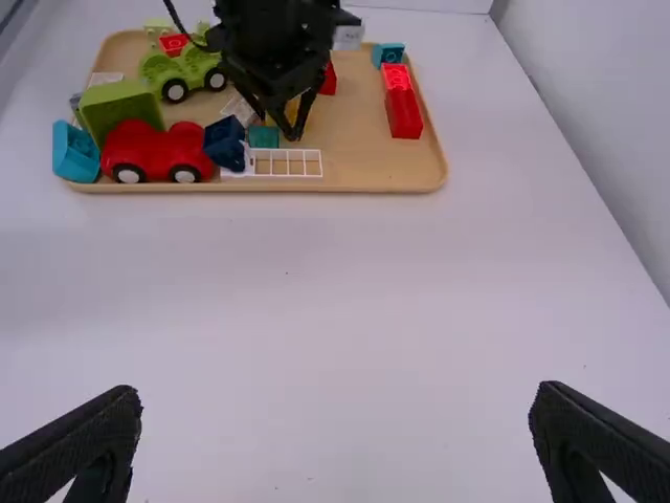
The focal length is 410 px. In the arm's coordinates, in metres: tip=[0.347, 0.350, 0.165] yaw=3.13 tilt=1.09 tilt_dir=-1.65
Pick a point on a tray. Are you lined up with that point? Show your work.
Tray: at (366, 169)
Going straight down, the gripper lands at: (300, 501)
Error right in the picture: about 0.054 m
Error up in the picture: about 0.298 m
Picture right, in the arm's axes = (cos(yaw), sin(yaw)) = (cos(3.13), sin(3.13)) = (-1.000, 0.012)
Picture up, in the arm's axes = (-sin(yaw), cos(yaw)) = (-0.012, -1.000)
Move = error right * picture right + error up * picture up = 0.054 * (-1.000, 0.012) + 0.298 * (-0.012, -1.000) = (-0.058, -0.297) m
New position = tip + move = (0.347, 0.350) + (-0.058, -0.297) = (0.289, 0.053) m
Distance to move = sqrt((-0.058)^2 + (-0.297)^2) = 0.303 m
Lined up (within 0.02 m)? 0.303 >= 0.02, so no
